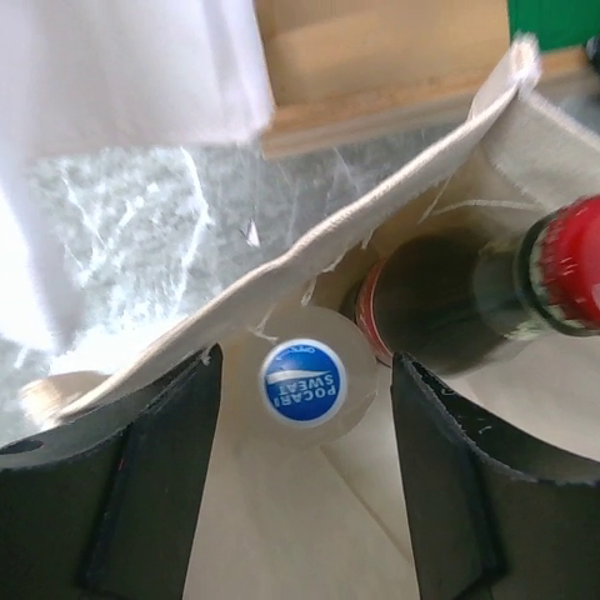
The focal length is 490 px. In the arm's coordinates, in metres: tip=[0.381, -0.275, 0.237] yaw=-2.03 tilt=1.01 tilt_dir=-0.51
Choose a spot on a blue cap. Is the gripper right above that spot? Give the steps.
Blue cap: pixel (304, 375)
Where the gripper would land: (304, 361)
Offset right in the picture ≈ 0.000 m
Offset up in the picture ≈ -0.005 m
Picture right, in the arm's axes = (cos(yaw), sin(yaw)) = (cos(-2.03), sin(-2.03)) = (-0.443, -0.896)
Picture up, in the arm's axes = (-sin(yaw), cos(yaw)) = (0.896, -0.443)
Move = offset right × picture right + offset up × picture up = 0.000 × (-0.443, -0.896) + (-0.005) × (0.896, -0.443) = (-0.004, 0.002) m
New position = tip + move = (0.381, -0.275) + (-0.004, 0.002) = (0.377, -0.273) m
Distance to move = √((-0.004)² + 0.002²) = 0.004 m
Lined up (within 0.02 m)? 0.004 < 0.02, so yes
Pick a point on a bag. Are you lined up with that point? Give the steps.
Bag: pixel (300, 524)
Where the gripper would land: (304, 361)
Offset right in the picture ≈ 0.005 m
Offset up in the picture ≈ -0.088 m
Picture right, in the arm's axes = (cos(yaw), sin(yaw)) = (cos(-2.03), sin(-2.03)) = (-0.443, -0.896)
Picture up, in the arm's axes = (-sin(yaw), cos(yaw)) = (0.896, -0.443)
Move = offset right × picture right + offset up × picture up = 0.005 × (-0.443, -0.896) + (-0.088) × (0.896, -0.443) = (-0.081, 0.035) m
New position = tip + move = (0.381, -0.275) + (-0.081, 0.035) = (0.300, -0.240) m
Distance to move = √((-0.081)² + 0.035²) = 0.088 m
Lined up (within 0.02 m)? 0.088 ≥ 0.02, so no
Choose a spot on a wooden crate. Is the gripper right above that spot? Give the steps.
Wooden crate: pixel (361, 69)
Where the gripper would land: (304, 361)
Offset right in the picture ≈ 0.048 m
Offset up in the picture ≈ 0.229 m
Picture right, in the arm's axes = (cos(yaw), sin(yaw)) = (cos(-2.03), sin(-2.03)) = (-0.443, -0.896)
Picture up, in the arm's axes = (-sin(yaw), cos(yaw)) = (0.896, -0.443)
Move = offset right × picture right + offset up × picture up = 0.048 × (-0.443, -0.896) + 0.229 × (0.896, -0.443) = (0.184, -0.144) m
New position = tip + move = (0.381, -0.275) + (0.184, -0.144) = (0.565, -0.419) m
Distance to move = √(0.184² + (-0.144)²) = 0.234 m
Lined up (within 0.02 m)? 0.234 ≥ 0.02, so no
